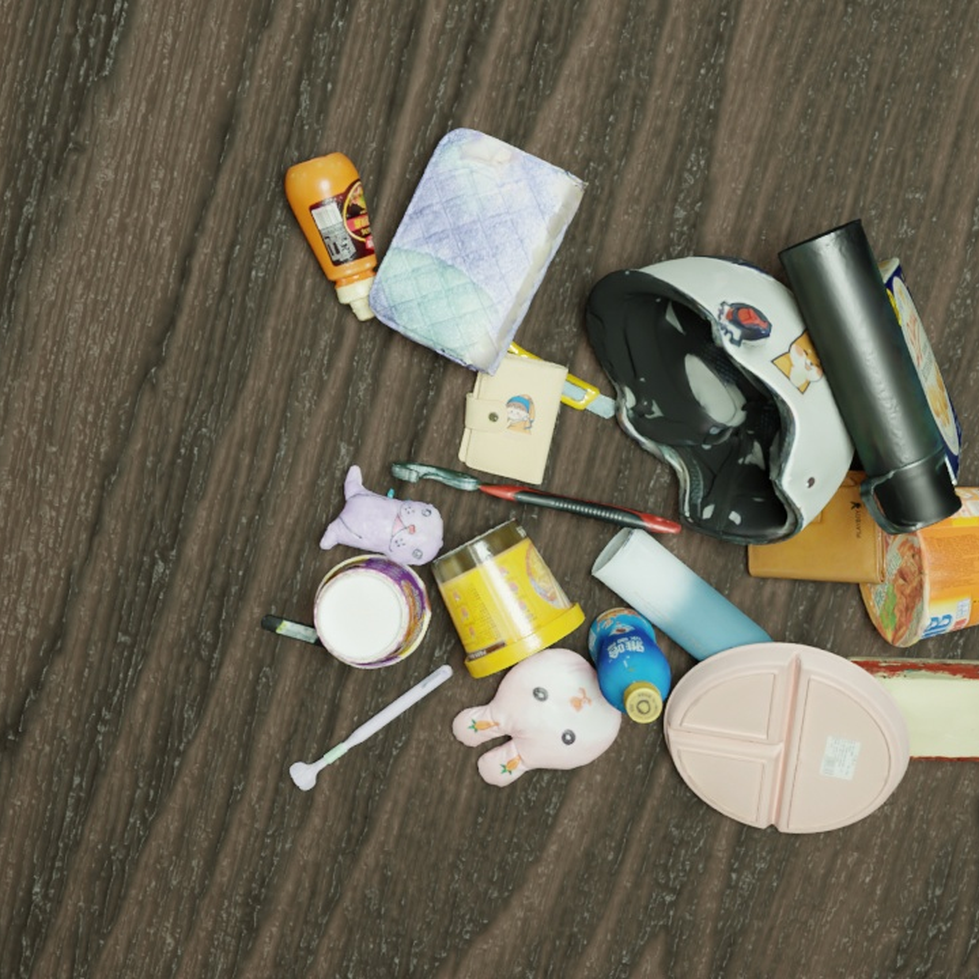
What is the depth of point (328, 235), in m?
1.10
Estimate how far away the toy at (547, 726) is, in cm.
120.7
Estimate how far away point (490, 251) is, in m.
1.08
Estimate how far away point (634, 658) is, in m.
1.08
